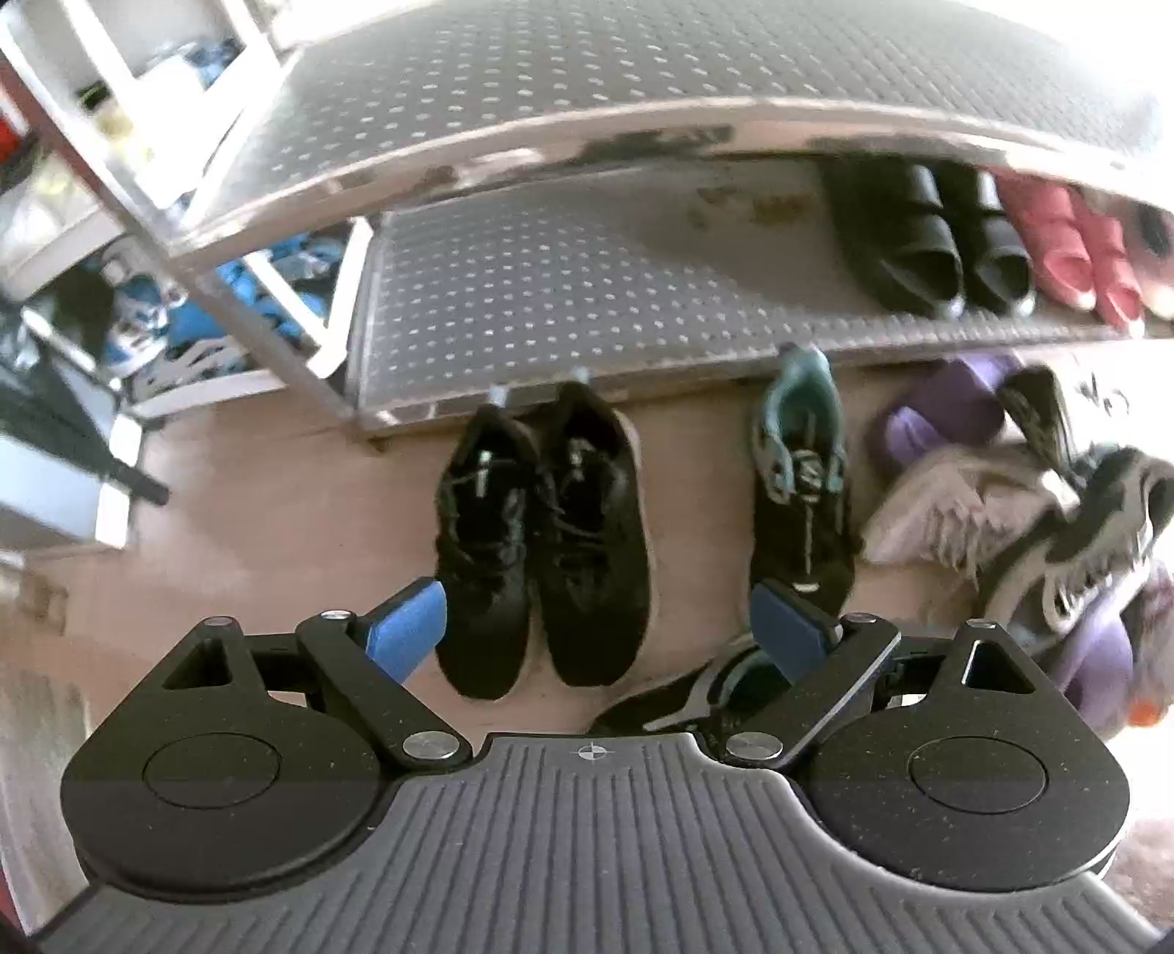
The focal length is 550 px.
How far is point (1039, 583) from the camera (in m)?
0.329
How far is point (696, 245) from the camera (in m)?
0.531
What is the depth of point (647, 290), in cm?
51.6
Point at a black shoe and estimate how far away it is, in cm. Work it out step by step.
Position in the image: (593, 574)
Edges: (584, 385), (596, 685)
Span in pixels = sqrt((596 - 584)^2 + (685 - 385)^2) = 300 px
Actual span ≈ 24.0 cm
Distance = focal length * actual span / span in pixels = 550 * 24.0 / 300 = 44.0 cm
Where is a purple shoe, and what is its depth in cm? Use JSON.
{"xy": [955, 405], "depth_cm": 42.7}
